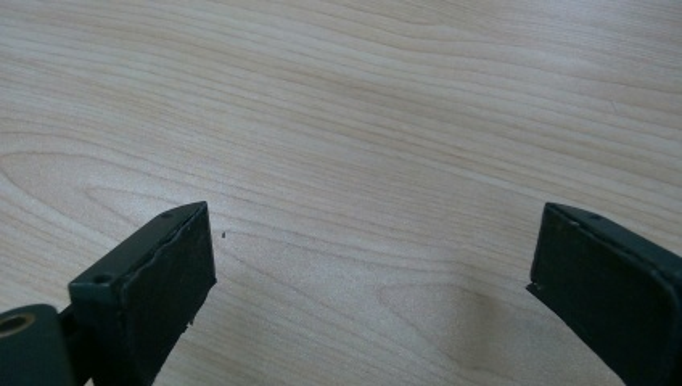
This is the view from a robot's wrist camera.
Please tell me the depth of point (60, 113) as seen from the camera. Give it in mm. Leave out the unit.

137

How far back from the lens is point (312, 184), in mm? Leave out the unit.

126

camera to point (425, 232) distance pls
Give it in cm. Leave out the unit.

11.9

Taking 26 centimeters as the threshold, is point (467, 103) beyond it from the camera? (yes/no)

no

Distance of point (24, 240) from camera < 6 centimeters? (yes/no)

no

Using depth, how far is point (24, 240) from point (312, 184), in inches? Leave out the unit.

3.8

